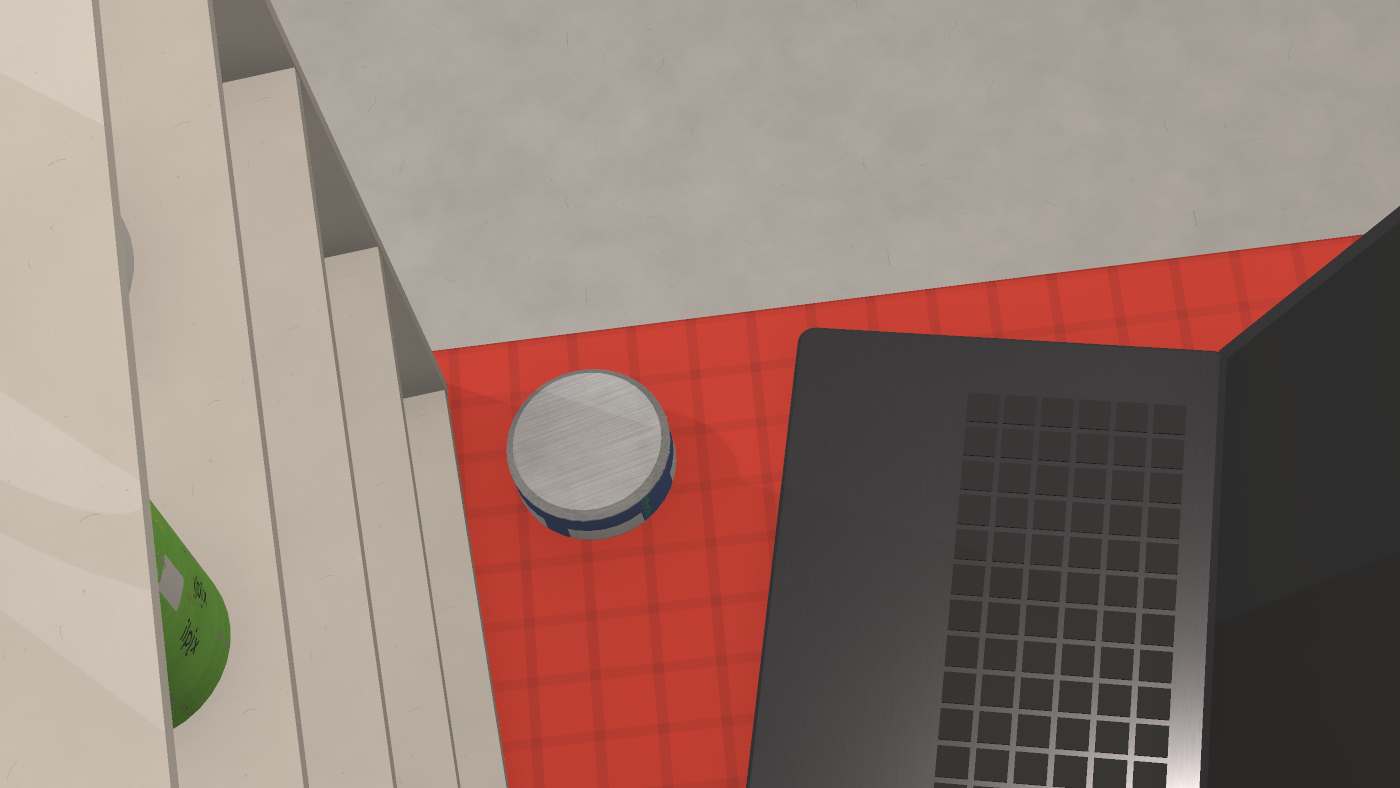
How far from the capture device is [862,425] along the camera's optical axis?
1.430m

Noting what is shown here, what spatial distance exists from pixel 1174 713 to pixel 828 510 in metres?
0.202

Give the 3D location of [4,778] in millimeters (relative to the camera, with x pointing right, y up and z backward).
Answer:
(-177, -98, -704)

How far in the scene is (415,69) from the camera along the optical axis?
243.1 centimetres

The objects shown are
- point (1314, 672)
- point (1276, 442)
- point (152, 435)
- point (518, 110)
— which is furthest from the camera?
point (518, 110)

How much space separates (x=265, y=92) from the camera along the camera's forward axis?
1171 millimetres

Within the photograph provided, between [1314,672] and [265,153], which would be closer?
[265,153]

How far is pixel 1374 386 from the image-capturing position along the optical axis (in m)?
1.250

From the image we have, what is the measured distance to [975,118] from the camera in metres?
2.347

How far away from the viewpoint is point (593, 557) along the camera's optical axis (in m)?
1.429

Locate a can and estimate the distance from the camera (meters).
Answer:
[591, 454], 1.415 meters

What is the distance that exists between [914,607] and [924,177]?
3.250ft

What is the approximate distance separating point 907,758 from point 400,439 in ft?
0.972

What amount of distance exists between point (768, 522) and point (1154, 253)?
932mm

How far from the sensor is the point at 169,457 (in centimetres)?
92.0

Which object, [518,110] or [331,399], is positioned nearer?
[331,399]

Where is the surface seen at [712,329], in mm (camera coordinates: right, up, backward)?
(7, 34, -1476)

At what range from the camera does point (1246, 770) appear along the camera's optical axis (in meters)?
1.285
